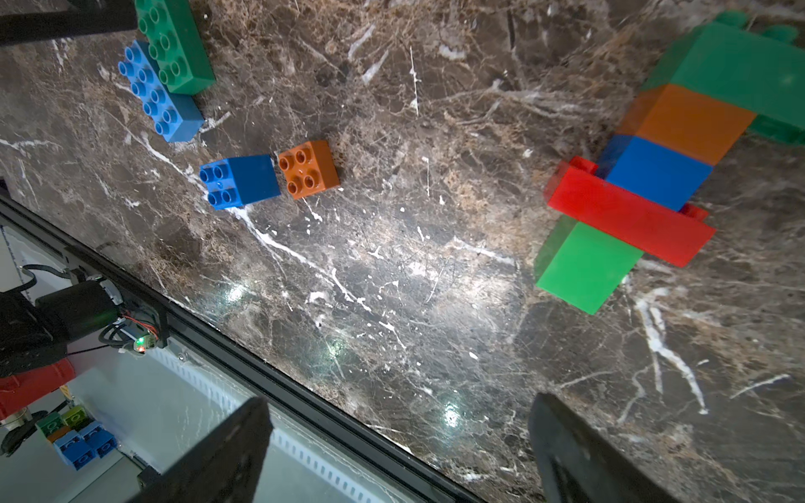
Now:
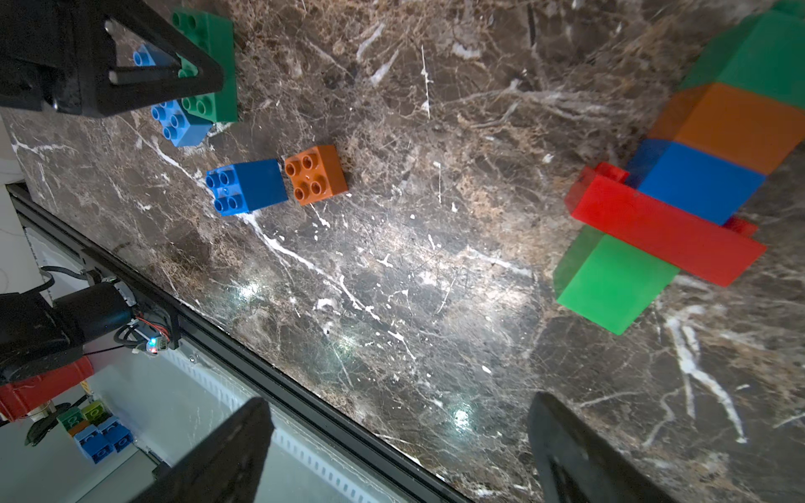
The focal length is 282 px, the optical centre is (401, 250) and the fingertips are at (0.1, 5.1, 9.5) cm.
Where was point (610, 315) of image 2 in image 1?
[584, 297]
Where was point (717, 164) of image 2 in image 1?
[673, 157]
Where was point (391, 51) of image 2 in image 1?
[381, 52]
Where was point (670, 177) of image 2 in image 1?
[633, 169]
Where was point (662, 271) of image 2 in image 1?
[628, 255]
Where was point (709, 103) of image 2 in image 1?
[665, 102]
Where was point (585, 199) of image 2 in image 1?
[560, 190]
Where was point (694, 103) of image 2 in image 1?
[652, 102]
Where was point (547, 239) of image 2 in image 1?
[528, 229]
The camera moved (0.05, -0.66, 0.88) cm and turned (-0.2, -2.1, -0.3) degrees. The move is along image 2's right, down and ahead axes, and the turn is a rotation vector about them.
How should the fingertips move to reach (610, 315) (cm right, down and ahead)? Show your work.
Same point in image 1: (584, 297)
Lens distortion: small
Corrected for the turn = (584, 297) rotated by (0.2, 2.1, 0.3) degrees = (599, 298)
Parallax in y = 298 - 315 = -17 px
Pixels from centre = 298 - 250 = 48 px
Depth = (focal length × move down - pixels from centre × move ahead) / parallax = (282 × (-0.66) - 48 × 0.88) / (-17) = (-186.12 - 42.24) / (-17) = -228.36 / (-17) = 13.4 cm
Right of the camera ≈ 9.9 cm
Down from the camera ≈ 2.9 cm
Offset = (right, down, depth) - fingertips = (9.9, 2.9, 13.4) - (0.1, 5.1, 9.5) = (9.8, -2.2, 3.9) cm
Would closing now pinch that exact spot? no
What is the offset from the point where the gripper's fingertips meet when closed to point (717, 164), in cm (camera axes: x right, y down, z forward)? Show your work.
Same point in image 1: (673, 157)
Lens distortion: small
Corrected for the turn = (673, 157) rotated by (0.2, 2.1, 0.3) degrees = (695, 154)
Parallax in x = 695 - 717 = -22 px
Pixels from centre = 695 - 401 = 294 px
Depth = (focal length × move right - pixels from centre × move ahead) / parallax = (282 × 0.05 - 294 × 0.88) / (-22) = (14.1 - 258.72) / (-22) = -244.62 / (-22) = 11.1 cm
Right of the camera ≈ 12.5 cm
Down from the camera ≈ -3.1 cm
Offset = (right, down, depth) - fingertips = (12.5, -3.1, 11.1) - (0.1, 5.1, 9.5) = (12.4, -8.2, 1.6) cm
Would closing now pinch that exact spot? no
